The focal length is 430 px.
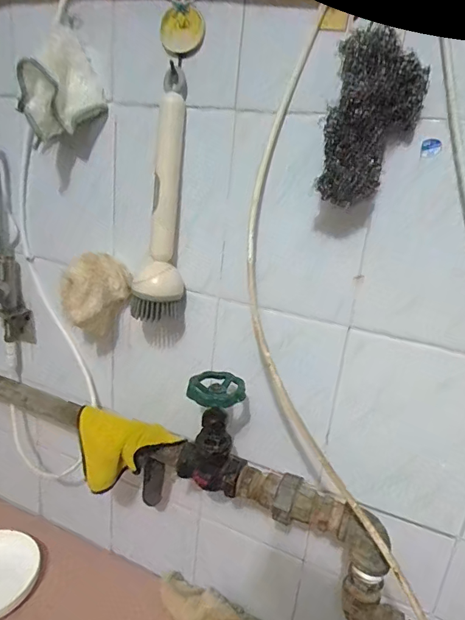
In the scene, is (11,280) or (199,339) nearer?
(199,339)

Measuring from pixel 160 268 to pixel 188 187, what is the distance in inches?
3.83

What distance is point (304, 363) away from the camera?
48.3 centimetres

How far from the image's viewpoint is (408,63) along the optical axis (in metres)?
0.338

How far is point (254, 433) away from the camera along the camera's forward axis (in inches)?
20.85

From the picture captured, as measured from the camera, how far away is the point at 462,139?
0.361m

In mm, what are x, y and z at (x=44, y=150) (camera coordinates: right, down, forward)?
(-236, -200, 540)

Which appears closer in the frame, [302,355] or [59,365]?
[302,355]

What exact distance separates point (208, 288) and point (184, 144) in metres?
0.163

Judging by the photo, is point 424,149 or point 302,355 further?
point 302,355

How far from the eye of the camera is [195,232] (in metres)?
0.498

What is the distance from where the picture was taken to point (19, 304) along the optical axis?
0.641 metres

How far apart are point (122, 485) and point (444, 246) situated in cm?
57.2

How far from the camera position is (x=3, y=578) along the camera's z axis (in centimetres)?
60.4

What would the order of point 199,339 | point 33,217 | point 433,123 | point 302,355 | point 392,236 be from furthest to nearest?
point 33,217 → point 199,339 → point 302,355 → point 392,236 → point 433,123

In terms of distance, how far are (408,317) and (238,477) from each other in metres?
0.242

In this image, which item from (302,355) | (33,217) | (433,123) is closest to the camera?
(433,123)

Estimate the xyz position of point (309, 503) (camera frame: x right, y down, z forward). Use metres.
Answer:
(0.078, 0.195, 0.434)

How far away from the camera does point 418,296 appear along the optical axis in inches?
16.42

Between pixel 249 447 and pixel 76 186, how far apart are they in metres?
0.400

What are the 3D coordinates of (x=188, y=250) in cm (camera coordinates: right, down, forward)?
(-5.1, -7.0, 50.5)

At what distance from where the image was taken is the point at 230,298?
1.659 feet

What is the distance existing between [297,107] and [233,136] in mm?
74
